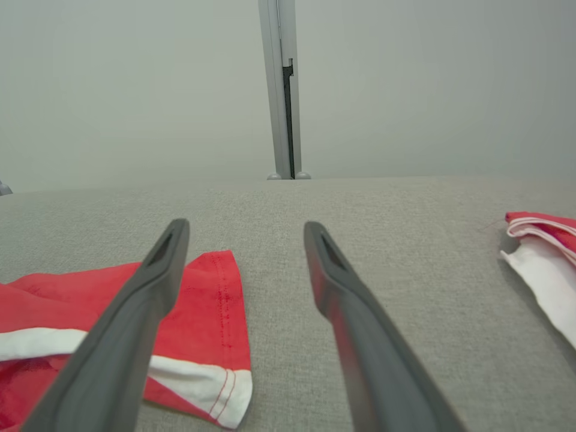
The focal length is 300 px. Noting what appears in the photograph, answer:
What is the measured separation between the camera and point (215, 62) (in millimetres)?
623

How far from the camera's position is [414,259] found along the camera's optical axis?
0.270 m

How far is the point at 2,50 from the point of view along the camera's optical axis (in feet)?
2.056

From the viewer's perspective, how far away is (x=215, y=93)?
0.656 metres

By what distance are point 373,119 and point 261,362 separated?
0.593 metres

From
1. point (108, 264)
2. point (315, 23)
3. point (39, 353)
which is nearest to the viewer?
point (39, 353)

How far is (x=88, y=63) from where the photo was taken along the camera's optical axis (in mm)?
636

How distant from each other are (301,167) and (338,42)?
0.906 feet

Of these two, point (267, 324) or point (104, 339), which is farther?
point (267, 324)

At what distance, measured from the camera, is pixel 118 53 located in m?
0.621

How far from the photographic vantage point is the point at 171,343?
192 mm

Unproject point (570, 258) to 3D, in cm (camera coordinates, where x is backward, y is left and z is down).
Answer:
(-22.8, -20.2, 3.0)

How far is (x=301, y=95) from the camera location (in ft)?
2.124

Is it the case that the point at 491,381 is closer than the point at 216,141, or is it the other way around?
the point at 491,381

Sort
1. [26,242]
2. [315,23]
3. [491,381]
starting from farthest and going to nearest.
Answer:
[315,23]
[26,242]
[491,381]

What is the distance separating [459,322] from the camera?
21.4 centimetres

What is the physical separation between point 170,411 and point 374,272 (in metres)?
0.182

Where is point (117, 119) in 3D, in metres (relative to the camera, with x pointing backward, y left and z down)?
(-0.706, 0.438, -0.250)

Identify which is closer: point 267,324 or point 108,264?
point 267,324

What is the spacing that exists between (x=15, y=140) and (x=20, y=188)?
180mm

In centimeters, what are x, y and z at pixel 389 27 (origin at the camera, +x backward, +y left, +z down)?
(-56.5, -18.7, -35.3)

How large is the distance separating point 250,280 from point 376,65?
1.771 feet

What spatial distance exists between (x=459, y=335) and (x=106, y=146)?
86.1cm
